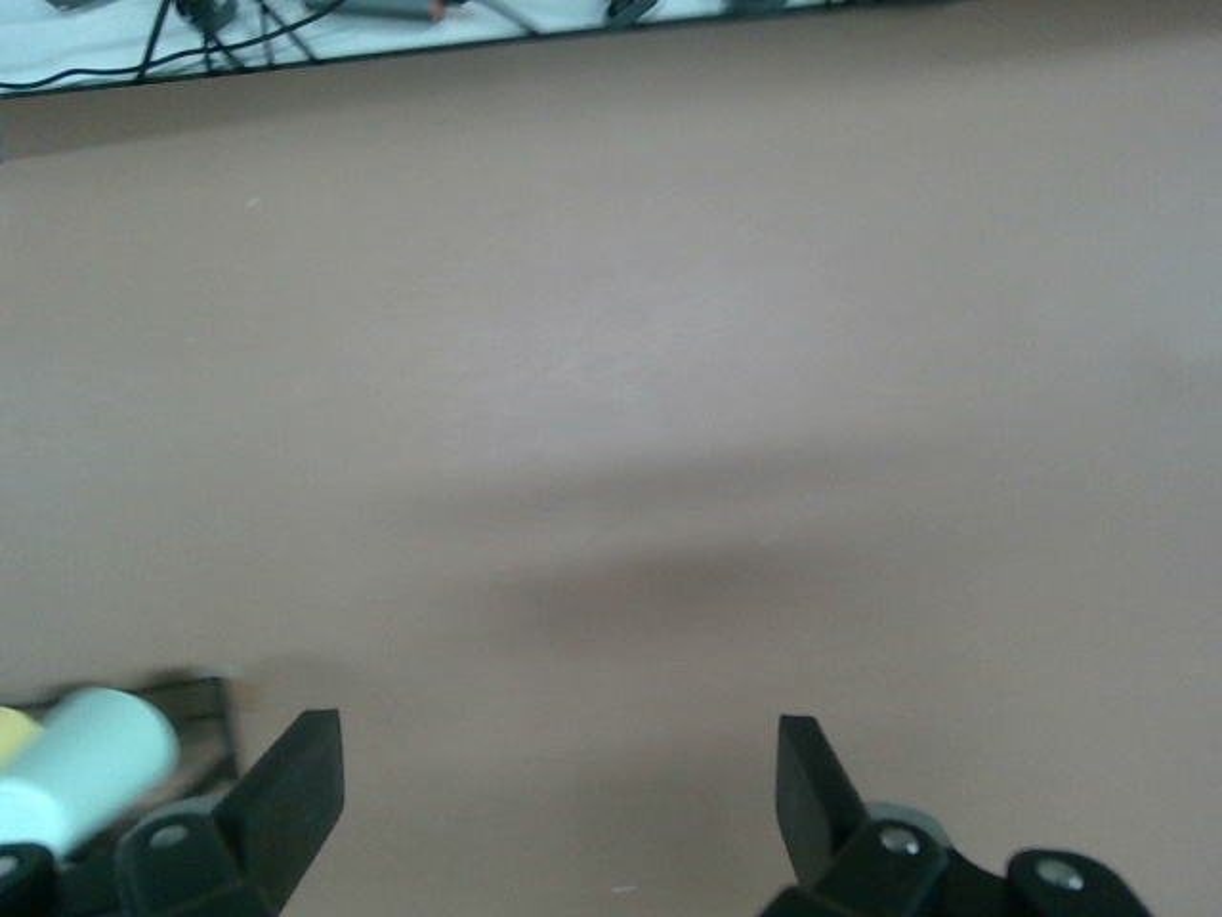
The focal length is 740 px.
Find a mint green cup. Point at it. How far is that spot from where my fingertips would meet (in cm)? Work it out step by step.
Where the fingertips would meet: pixel (567, 730), depth ~ 16.4 cm
Mint green cup: pixel (88, 765), depth ~ 43.5 cm
Ahead = object depth - fingertip depth = 43.5 - 16.4 = 27.1 cm
Right of the fingertips ~ -30.3 cm
Down from the fingertips ~ 12.1 cm
Straight-line distance = sqrt(ahead**2 + right**2 + down**2) = sqrt(27.1**2 + (-30.3)**2 + 12.1**2) = 42.4 cm
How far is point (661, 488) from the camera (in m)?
0.553
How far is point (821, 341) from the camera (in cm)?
54.3
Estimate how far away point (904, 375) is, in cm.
54.5
